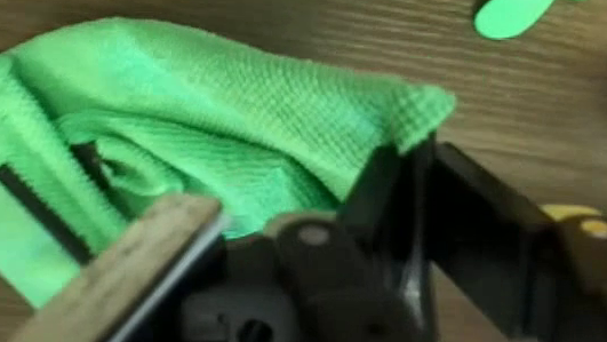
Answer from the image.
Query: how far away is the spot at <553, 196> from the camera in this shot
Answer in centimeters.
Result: Roughly 33.3 cm.
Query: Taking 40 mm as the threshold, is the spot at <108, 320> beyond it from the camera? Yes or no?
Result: Yes.
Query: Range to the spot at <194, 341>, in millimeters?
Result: Roughly 102 mm.
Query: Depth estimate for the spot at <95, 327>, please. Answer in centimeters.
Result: Roughly 10.0 cm.
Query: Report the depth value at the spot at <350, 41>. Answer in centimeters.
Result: Roughly 29.3 cm.
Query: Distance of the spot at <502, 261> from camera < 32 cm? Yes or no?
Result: Yes.
